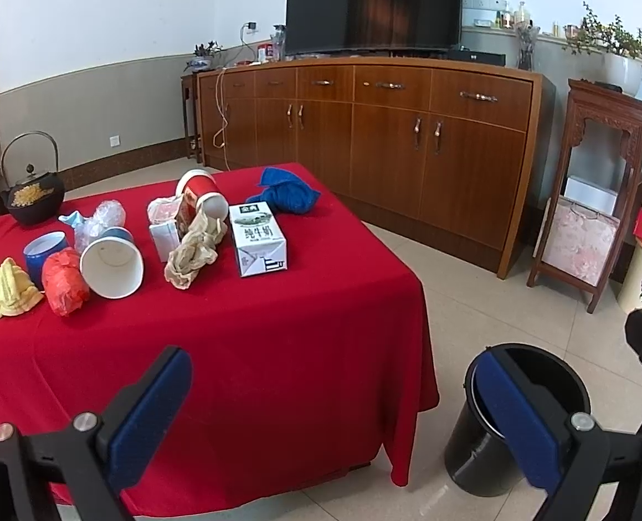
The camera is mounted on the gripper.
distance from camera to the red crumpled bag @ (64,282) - 277 mm.
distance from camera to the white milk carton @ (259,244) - 352 mm.
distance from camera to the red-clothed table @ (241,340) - 320 mm.
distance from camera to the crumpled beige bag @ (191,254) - 340 mm.
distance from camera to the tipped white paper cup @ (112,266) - 316 mm.
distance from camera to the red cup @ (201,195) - 455 mm.
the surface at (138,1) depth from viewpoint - 1881 mm.
